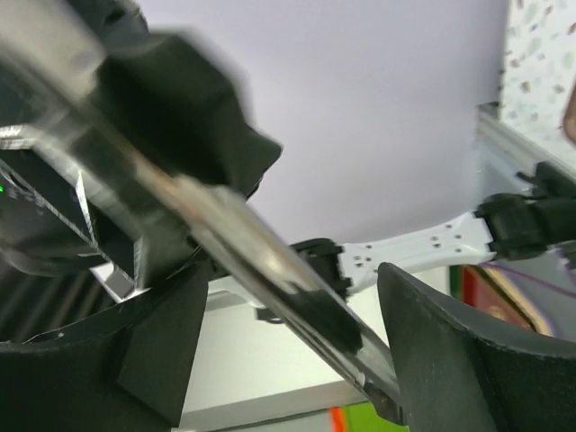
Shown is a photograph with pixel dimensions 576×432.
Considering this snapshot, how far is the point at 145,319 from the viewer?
0.09 metres

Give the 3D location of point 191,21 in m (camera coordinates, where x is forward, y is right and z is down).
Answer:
(0.554, -0.164, -0.316)

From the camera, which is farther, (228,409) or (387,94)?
(228,409)

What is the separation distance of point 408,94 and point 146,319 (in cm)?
67.2

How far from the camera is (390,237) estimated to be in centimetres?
87.5

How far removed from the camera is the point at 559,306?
0.58m

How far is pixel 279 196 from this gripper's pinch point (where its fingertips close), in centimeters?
62.8

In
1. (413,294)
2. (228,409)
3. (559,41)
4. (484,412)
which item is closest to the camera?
(484,412)

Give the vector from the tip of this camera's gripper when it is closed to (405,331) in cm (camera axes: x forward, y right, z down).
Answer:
(-4.0, 3.6, 1.6)

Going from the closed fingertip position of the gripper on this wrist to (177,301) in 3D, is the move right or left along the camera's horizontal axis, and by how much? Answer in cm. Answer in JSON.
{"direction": "left", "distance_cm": 3.5}

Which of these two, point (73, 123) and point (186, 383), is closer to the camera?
point (73, 123)

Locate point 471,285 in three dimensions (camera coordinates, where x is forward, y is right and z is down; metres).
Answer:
(0.853, 0.427, 0.156)

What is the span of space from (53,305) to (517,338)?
3.26 m

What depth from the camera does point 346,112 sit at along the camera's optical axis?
668 millimetres

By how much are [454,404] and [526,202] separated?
51.7 cm

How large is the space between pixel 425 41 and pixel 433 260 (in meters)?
0.38

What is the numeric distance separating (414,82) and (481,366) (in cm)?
66.7

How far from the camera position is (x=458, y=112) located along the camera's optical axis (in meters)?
0.69

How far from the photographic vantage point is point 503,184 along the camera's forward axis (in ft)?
2.18

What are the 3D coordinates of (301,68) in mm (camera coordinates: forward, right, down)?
(610, 12, -264)

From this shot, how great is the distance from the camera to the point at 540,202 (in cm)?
48.0

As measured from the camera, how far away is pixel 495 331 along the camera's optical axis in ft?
0.23

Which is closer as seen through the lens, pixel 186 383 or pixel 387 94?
pixel 186 383

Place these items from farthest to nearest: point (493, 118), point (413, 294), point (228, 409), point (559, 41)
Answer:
1. point (228, 409)
2. point (493, 118)
3. point (559, 41)
4. point (413, 294)

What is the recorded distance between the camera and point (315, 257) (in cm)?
48.4

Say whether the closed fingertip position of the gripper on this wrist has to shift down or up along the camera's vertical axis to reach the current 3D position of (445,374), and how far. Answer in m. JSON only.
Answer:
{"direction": "down", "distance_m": 0.018}

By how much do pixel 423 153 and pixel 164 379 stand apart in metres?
0.73
